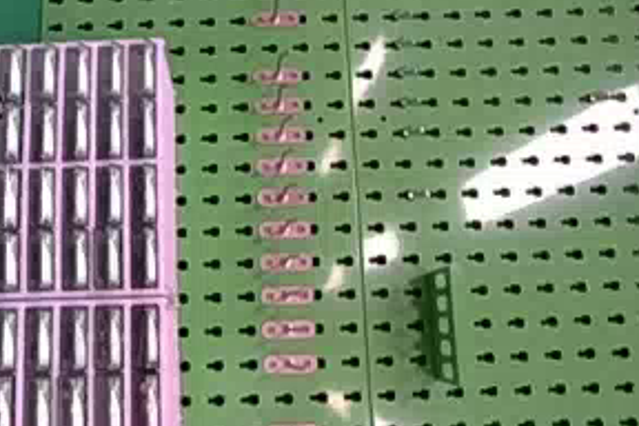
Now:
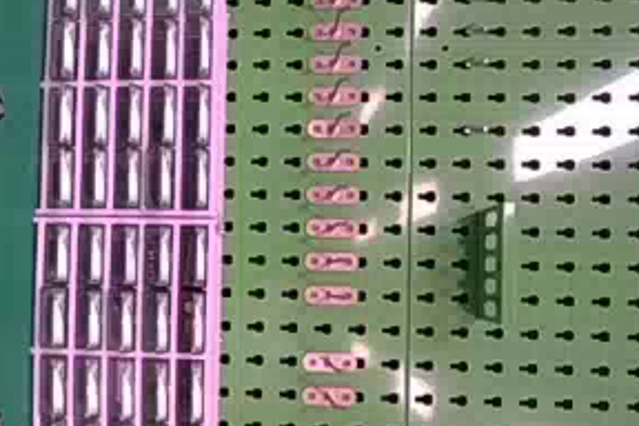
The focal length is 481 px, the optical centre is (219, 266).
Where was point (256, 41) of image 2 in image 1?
[203, 115]
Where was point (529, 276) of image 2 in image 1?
[482, 333]
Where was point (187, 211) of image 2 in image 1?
[137, 291]
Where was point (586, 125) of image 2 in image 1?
[519, 186]
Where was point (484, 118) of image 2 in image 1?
[425, 183]
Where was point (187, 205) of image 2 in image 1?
[137, 284]
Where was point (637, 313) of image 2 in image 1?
[588, 364]
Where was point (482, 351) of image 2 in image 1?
[445, 412]
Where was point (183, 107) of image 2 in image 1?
[129, 186]
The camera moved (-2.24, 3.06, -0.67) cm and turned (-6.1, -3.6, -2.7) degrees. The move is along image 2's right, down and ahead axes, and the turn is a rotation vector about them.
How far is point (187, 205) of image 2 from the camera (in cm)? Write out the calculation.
In image 1: (137, 284)
Lens distortion: small
Corrected for the turn = (137, 284) rotated by (6.1, 3.6, 2.7) degrees = (168, 230)
Parallax in y = 230 − 205 = 25 px
Pixels from centre = 230 − 266 = -36 px
Depth = (focal length × move down − pixels from centre × move ahead) ÷ parallax = (481 × 3.06 − (-36) × (-0.67)) ÷ 25 = (1471.86 − 24.12) ÷ 25 = 1447.74 ÷ 25 = 57.9 cm
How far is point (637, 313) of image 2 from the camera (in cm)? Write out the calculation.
In image 1: (588, 364)
Lens distortion: too large to triangulate
Depth by eye ≈ 68.1 cm
